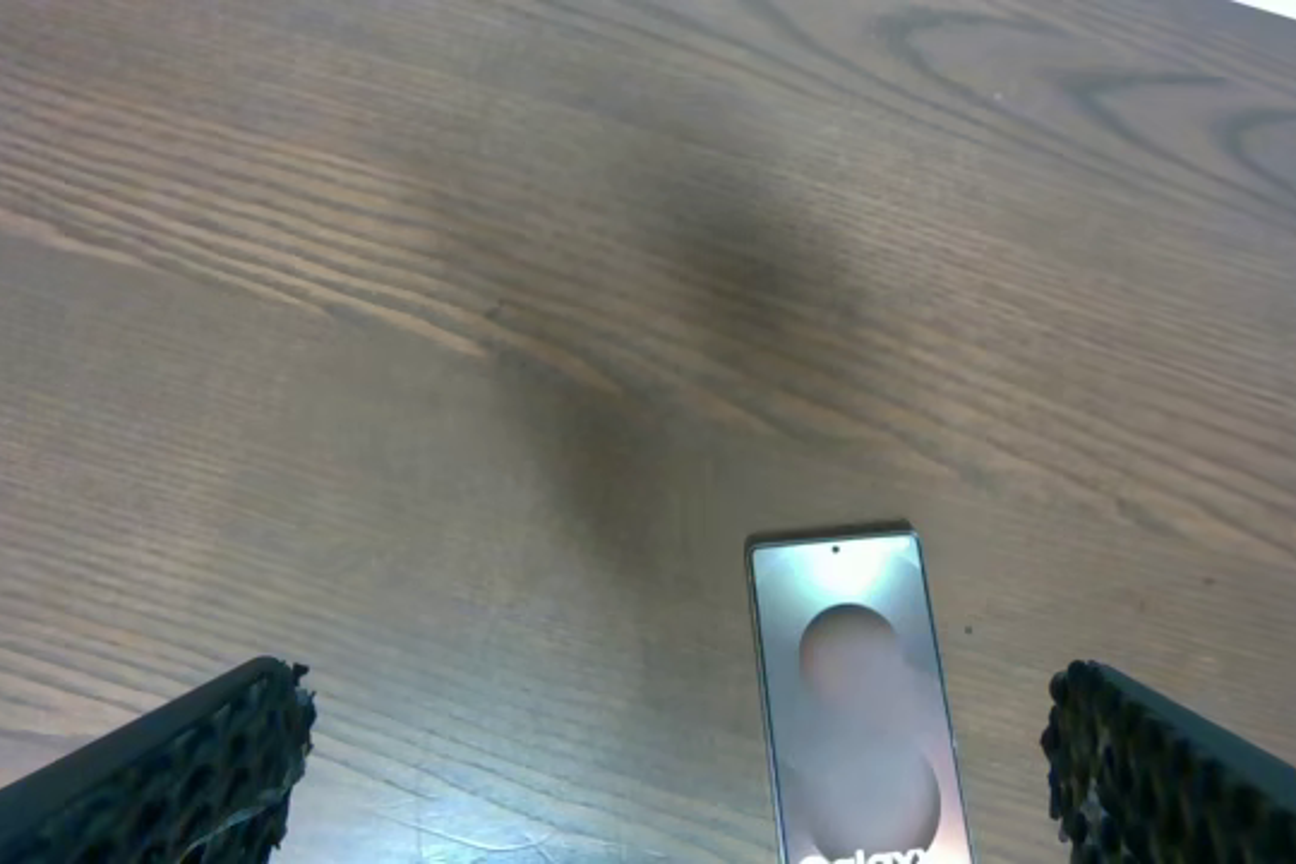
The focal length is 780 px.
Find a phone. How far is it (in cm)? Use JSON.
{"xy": [853, 682], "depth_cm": 32.2}
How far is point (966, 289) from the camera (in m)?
0.395
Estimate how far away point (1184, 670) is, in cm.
34.9
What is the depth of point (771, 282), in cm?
38.3
